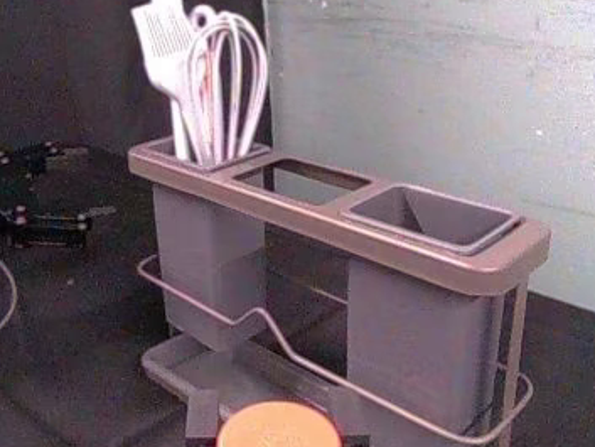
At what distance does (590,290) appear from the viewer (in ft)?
2.77

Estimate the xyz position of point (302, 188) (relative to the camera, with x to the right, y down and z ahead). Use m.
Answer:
(0.006, -0.059, 1.082)

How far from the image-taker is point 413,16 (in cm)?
85.8

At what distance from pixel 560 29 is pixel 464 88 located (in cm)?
13.5

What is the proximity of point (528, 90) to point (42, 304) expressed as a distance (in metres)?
0.59

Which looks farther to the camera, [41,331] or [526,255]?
[41,331]

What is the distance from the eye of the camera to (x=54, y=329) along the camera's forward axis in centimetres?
50.4

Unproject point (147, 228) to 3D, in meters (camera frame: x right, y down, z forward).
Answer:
(-0.154, 0.005, 0.671)

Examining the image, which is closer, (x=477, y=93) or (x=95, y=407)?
(x=95, y=407)

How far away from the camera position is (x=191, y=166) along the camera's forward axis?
1.177 ft

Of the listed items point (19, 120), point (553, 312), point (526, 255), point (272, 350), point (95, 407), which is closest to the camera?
point (526, 255)

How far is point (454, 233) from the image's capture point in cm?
31.7

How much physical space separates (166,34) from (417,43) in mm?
573

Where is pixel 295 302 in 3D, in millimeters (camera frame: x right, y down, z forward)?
(-3, 64, 553)

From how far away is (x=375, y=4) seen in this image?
2.911 ft

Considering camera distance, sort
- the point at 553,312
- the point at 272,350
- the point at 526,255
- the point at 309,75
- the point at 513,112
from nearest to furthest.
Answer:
the point at 526,255 < the point at 272,350 < the point at 553,312 < the point at 513,112 < the point at 309,75

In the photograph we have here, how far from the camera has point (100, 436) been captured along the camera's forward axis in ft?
1.34

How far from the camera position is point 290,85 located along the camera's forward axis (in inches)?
40.53

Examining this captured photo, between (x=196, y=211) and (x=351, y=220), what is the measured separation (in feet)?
0.38

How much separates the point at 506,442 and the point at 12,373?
32.5 centimetres

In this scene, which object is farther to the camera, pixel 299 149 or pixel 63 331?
pixel 299 149

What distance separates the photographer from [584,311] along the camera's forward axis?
53.8cm

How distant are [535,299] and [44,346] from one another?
1.256 feet
